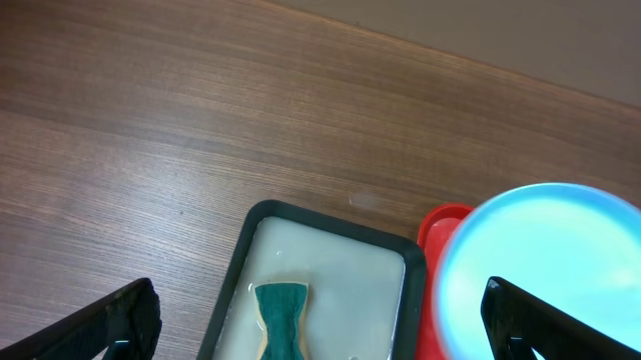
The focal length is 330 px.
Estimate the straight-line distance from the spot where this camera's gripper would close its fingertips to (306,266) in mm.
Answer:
257

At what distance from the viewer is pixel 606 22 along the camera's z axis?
0.380 meters

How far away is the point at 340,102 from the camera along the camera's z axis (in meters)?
0.430

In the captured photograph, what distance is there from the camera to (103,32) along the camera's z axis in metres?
0.429

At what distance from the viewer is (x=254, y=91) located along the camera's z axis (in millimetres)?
422

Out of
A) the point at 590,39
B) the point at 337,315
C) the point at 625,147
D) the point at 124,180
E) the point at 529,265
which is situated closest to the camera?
the point at 529,265

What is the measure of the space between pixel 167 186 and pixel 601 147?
22.70 inches

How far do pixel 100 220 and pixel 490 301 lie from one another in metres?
0.378

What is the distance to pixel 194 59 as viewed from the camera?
1.410 ft

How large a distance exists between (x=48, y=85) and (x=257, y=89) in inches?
9.94

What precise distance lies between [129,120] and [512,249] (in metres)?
0.429

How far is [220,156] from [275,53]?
0.170 m

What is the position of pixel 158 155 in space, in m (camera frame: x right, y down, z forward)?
(-0.188, -0.029, 0.376)

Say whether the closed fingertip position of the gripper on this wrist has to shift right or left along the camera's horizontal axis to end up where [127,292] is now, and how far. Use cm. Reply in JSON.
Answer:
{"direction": "left", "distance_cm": 4.9}

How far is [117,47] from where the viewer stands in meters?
0.423

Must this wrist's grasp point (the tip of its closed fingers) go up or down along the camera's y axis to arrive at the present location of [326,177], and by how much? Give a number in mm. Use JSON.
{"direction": "up", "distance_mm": 38}

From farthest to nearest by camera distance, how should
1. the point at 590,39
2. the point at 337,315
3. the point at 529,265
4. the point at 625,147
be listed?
the point at 625,147 > the point at 590,39 > the point at 337,315 > the point at 529,265

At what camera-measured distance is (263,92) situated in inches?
16.65

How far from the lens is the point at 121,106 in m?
0.393

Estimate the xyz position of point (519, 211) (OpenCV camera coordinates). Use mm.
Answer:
(172, 27, 279)

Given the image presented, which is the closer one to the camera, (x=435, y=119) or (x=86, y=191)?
(x=86, y=191)

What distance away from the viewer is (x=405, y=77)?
1.501 ft

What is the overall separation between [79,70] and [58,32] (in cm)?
7.1

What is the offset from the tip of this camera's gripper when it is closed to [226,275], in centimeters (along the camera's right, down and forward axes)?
(-8.9, 5.7, 21.3)

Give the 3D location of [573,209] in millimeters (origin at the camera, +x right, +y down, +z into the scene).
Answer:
(216, 25, 276)

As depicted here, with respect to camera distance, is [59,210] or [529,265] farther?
[59,210]

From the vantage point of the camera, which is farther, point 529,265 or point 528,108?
point 528,108
